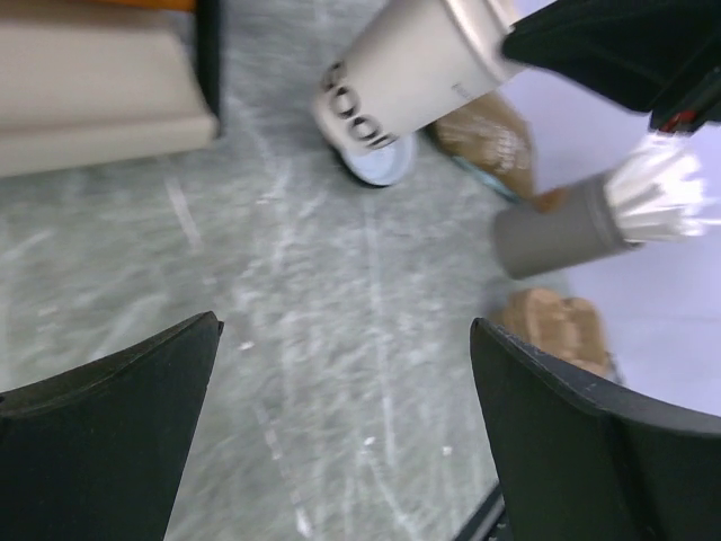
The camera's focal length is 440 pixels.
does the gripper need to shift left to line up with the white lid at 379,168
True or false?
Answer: false
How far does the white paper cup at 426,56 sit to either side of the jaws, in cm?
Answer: 4.1cm right
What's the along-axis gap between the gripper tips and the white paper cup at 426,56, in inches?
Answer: 6.5in
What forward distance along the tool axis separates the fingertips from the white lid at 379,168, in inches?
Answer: 11.5in
